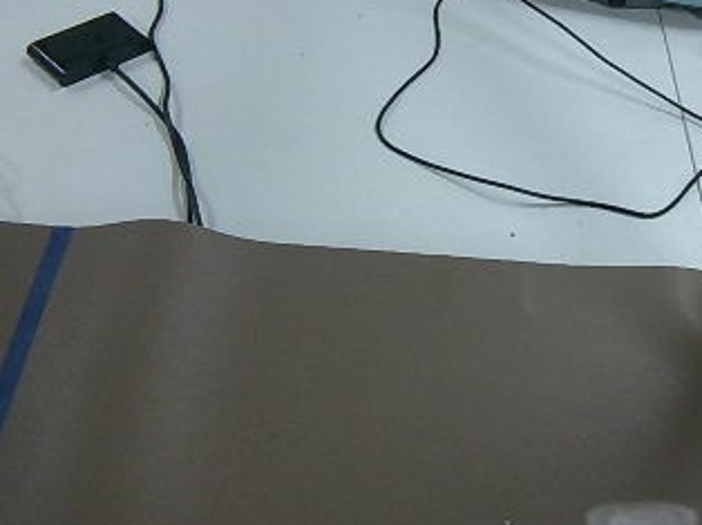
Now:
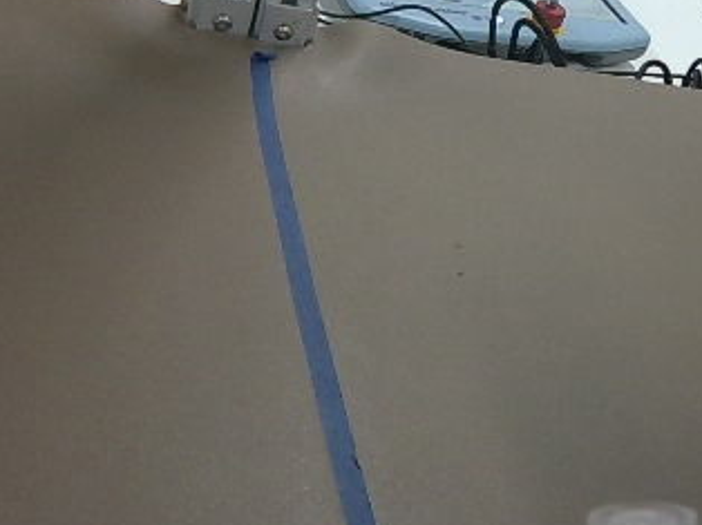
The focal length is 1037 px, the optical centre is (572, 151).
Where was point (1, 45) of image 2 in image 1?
[597, 362]
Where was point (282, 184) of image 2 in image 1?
out of view
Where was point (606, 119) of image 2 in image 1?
out of view
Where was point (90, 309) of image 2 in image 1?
out of view
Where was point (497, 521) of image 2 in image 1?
out of view
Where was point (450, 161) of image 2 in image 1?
out of view
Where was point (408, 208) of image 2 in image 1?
out of view
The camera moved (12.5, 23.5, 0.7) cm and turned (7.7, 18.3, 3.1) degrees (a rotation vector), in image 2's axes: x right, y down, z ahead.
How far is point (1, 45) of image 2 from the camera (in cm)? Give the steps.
Match in image 1: (597, 362)
Lens distortion: small
Without the rotation = (597, 362) rotated by (-7.7, -18.3, -3.1) degrees = (267, 534)
Disparity in y = 534 − 45 = 489 px
Pixels from centre = 534 − 151 = 383 px
Depth = (focal length × move down − pixels from centre × move ahead) / disparity = (1037 × 23.5 − 383 × 0.7) / 489 = (24369.5 − 268.1) / 489 = 24101.4 / 489 = 49.3 cm
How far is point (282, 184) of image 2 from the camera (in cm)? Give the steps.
Match in image 1: out of view, so can't triangulate
Estimated depth ≈ 48.2 cm
